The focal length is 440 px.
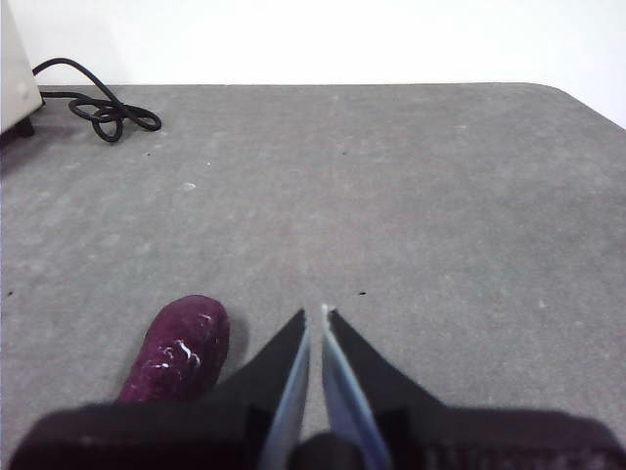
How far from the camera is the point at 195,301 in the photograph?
10.10 inches

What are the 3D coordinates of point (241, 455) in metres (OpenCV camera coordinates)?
(-0.009, 0.026, 0.052)

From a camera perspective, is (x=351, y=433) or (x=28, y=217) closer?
(x=351, y=433)

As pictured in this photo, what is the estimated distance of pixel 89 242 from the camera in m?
0.369

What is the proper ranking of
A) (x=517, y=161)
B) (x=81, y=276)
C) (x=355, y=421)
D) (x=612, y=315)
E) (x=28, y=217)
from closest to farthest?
(x=355, y=421) → (x=612, y=315) → (x=81, y=276) → (x=28, y=217) → (x=517, y=161)

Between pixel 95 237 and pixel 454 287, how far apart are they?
0.968ft

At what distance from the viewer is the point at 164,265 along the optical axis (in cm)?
34.3

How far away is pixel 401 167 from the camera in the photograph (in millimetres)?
487

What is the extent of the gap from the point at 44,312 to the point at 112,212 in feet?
0.426

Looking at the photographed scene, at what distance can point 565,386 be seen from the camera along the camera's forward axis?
253 mm

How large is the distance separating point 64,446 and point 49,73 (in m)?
0.867

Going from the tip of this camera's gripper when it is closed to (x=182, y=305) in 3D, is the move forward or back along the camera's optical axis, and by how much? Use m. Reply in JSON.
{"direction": "forward", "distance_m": 0.119}

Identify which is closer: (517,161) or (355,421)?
(355,421)

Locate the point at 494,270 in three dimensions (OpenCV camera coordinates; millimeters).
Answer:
(133, 28, 339)

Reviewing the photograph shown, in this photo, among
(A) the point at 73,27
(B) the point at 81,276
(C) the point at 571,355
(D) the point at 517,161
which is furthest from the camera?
(A) the point at 73,27

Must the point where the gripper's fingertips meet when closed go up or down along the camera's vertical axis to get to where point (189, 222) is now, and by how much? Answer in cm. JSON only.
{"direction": "up", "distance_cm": 3.6}

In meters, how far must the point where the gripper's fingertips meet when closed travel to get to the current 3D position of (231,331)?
0.169

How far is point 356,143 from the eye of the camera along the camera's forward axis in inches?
21.49

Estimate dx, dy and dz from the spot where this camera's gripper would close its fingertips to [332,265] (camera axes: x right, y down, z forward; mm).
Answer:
(9, -1, 211)

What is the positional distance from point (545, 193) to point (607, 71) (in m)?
0.466

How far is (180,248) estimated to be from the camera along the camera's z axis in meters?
0.363

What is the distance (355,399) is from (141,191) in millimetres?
409

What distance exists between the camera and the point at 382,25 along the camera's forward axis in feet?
2.320

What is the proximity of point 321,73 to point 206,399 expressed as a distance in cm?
73.7

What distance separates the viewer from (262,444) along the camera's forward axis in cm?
6.6

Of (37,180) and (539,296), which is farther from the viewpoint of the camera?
(37,180)

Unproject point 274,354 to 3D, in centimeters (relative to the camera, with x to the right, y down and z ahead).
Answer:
(-1.0, 2.7, 9.7)
